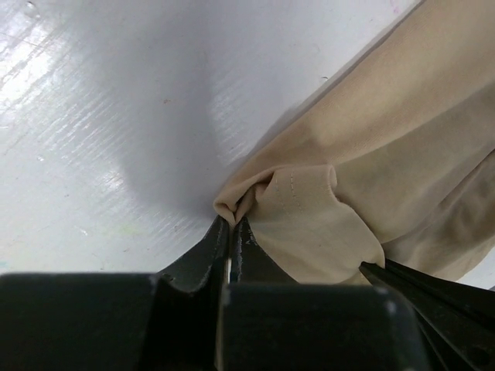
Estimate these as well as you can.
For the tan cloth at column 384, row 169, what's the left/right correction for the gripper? right 8 cm
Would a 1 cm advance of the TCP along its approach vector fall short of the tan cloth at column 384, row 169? yes
